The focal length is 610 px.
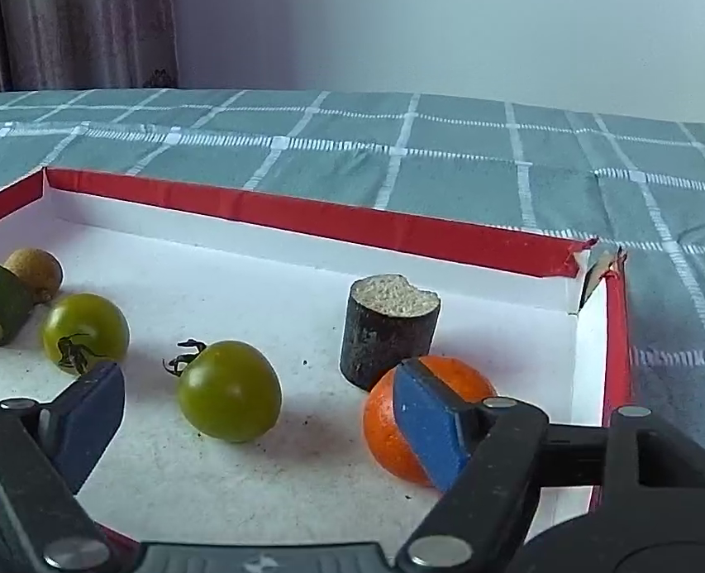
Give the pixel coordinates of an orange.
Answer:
(391, 426)

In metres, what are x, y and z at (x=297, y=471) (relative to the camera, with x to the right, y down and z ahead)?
(-0.017, 0.063, 0.203)

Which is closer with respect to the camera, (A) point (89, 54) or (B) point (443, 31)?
(B) point (443, 31)

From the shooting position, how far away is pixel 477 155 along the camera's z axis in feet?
1.486

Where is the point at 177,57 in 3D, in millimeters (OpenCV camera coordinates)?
(-392, -521, 1302)

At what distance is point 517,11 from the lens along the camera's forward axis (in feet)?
3.173

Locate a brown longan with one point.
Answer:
[35,270]

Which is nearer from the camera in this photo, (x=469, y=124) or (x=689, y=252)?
(x=689, y=252)

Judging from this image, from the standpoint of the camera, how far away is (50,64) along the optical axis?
3.160 feet

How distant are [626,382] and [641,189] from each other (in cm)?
26.0

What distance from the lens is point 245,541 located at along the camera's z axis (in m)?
0.178

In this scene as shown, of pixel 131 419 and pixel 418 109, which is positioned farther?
pixel 418 109

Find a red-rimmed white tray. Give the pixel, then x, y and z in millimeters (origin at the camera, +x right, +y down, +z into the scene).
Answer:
(308,215), at (-21, -35, 302)

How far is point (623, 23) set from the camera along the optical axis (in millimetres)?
894

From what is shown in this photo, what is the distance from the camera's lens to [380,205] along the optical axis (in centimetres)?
38.0

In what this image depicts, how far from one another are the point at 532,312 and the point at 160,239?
200 millimetres

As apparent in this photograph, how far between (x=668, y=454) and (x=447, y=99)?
0.543 metres

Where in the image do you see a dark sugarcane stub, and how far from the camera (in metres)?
[388, 331], 0.223 metres

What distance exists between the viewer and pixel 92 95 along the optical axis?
0.615 metres

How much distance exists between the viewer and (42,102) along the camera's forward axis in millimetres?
603

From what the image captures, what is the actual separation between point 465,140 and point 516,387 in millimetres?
286
